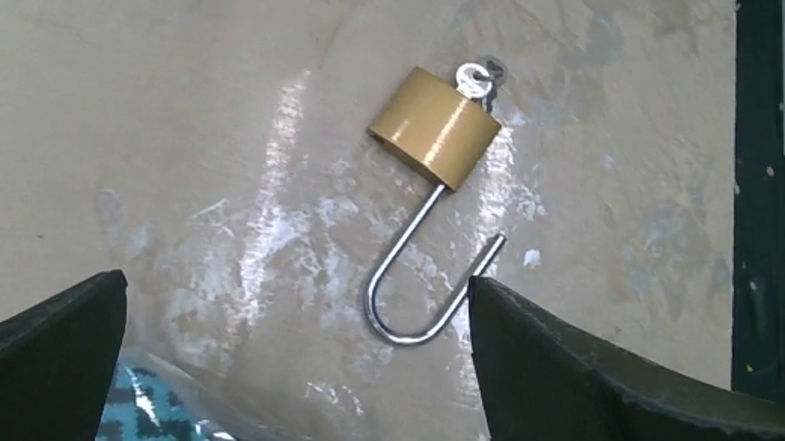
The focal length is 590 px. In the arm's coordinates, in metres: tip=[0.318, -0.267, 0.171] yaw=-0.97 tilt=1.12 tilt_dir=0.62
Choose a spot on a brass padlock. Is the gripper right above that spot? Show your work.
Brass padlock: pixel (440, 127)
Where the gripper would land: (318, 327)
Gap right in the picture: about 0.063 m
Gap up in the picture: about 0.099 m
Picture right, in the arm's axes = (cos(yaw), sin(yaw)) = (cos(-0.97), sin(-0.97)) = (0.565, -0.825)
Picture up, in the arm's axes = (-sin(yaw), cos(yaw)) = (0.825, 0.565)
Move = gap right * picture right + gap up * picture up = 0.063 * (0.565, -0.825) + 0.099 * (0.825, 0.565) = (0.117, 0.004) m
Target = tip + move = (0.318, -0.267) + (0.117, 0.004) = (0.435, -0.263) m
Length of the move = sqrt(0.117^2 + 0.004^2) = 0.117 m
Lined up (within 0.02 m)? 0.117 >= 0.02, so no
